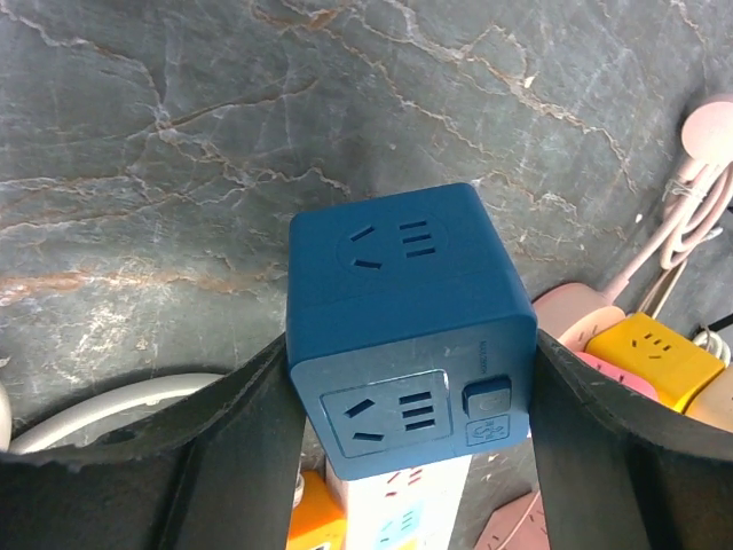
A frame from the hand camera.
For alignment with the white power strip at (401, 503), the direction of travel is left.
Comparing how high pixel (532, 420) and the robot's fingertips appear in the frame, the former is lower.
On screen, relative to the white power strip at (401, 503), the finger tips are higher.
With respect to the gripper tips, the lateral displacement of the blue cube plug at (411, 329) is 1 millimeter left.
